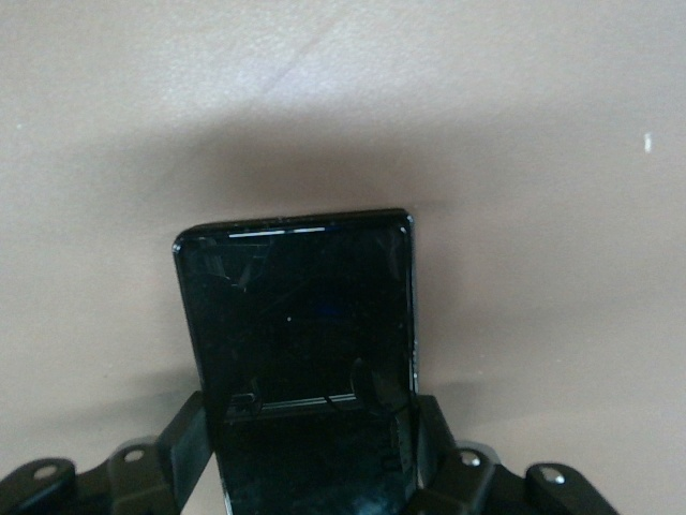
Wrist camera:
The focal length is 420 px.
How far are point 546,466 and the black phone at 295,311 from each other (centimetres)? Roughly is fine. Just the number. 8
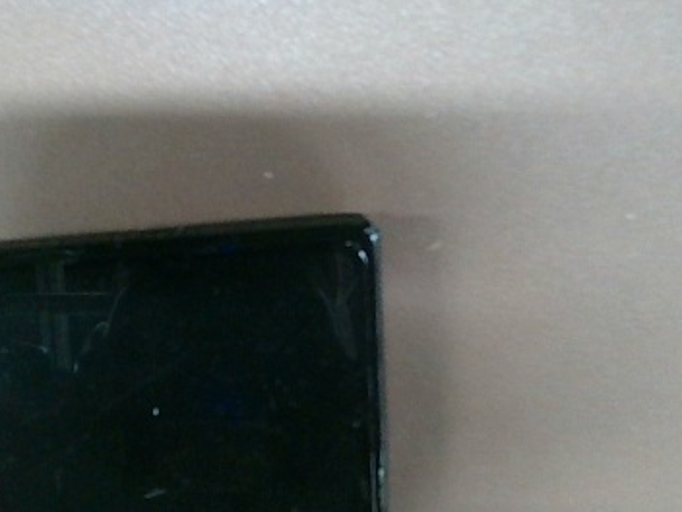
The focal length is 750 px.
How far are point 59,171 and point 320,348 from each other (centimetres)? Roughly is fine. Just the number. 5
